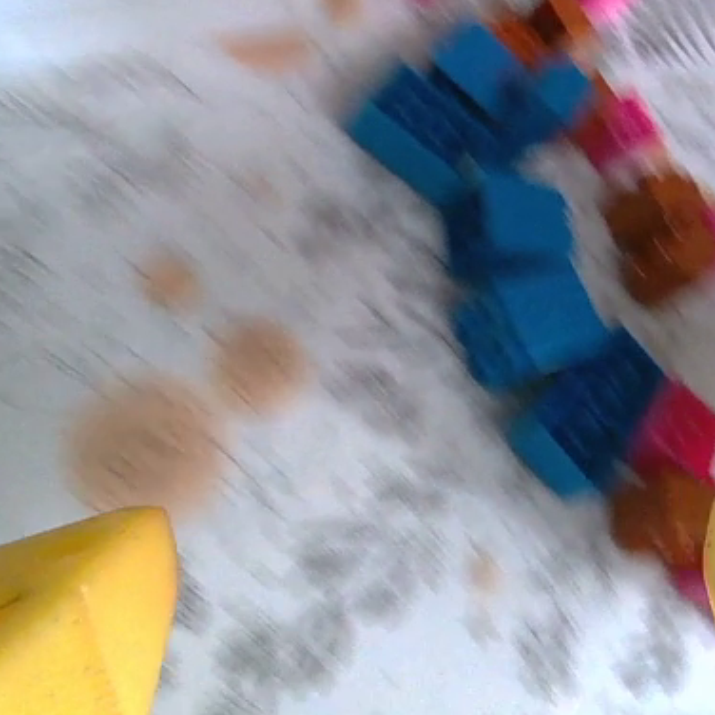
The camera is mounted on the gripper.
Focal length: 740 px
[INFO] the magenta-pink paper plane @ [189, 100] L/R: Can't see any magenta-pink paper plane.
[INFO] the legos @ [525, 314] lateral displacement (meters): 0.03 right
